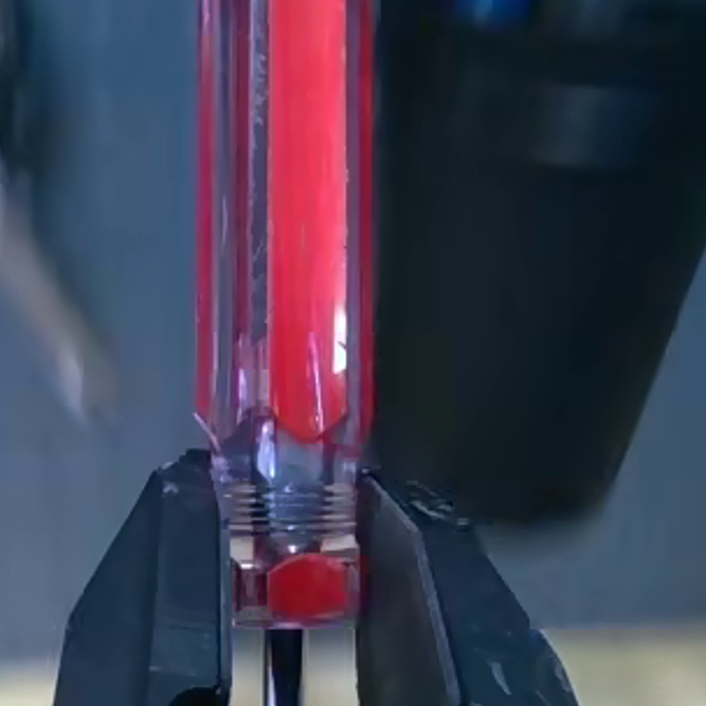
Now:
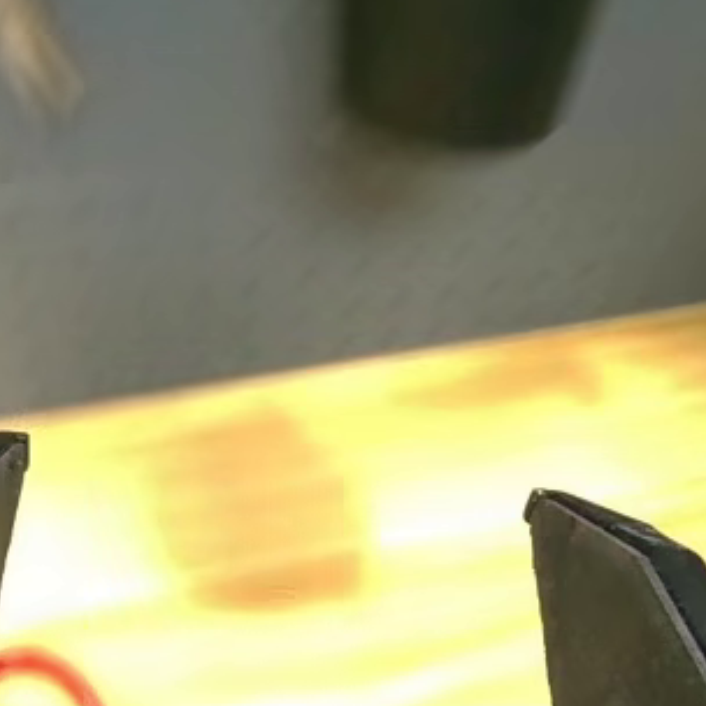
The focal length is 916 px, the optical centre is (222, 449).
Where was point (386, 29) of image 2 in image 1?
[413, 406]
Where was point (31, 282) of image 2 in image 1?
[69, 547]
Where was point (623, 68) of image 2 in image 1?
[699, 403]
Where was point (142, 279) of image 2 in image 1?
hidden
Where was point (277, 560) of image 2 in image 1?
out of view
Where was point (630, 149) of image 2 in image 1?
out of view
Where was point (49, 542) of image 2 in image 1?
out of view
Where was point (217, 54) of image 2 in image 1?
hidden
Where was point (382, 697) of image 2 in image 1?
out of view
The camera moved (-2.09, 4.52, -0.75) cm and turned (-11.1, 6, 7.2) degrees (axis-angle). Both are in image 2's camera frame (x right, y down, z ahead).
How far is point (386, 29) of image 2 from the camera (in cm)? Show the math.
Match in image 1: (413, 406)
Lens distortion: small
Corrected for the turn = (413, 406) rotated by (11.1, -6, -7.2) degrees = (301, 208)
Disparity in y = 208 - 29 = 179 px
Pixels from centre = 208 - 449 = -241 px
Depth = (focal length · move down - pixels from centre · move ahead) / disparity = (916 · 4.52 - (-241) · (-0.75)) / 179 = (4140.32 - 180.75) / 179 = 3959.57 / 179 = 22.1 cm
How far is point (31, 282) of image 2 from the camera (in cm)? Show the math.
Match in image 1: (69, 547)
Lens distortion: small
Corrected for the turn = (69, 547) rotated by (11.1, -6, -7.2) degrees = (-28, 394)
Disparity in y = 394 - 282 = 112 px
Pixels from centre = 394 - 449 = -55 px
Depth = (focal length · move down - pixels from centre · move ahead) / disparity = (916 · 4.52 - (-55) · (-0.75)) / 112 = (4140.32 - 41.25) / 112 = 4099.07 / 112 = 36.6 cm
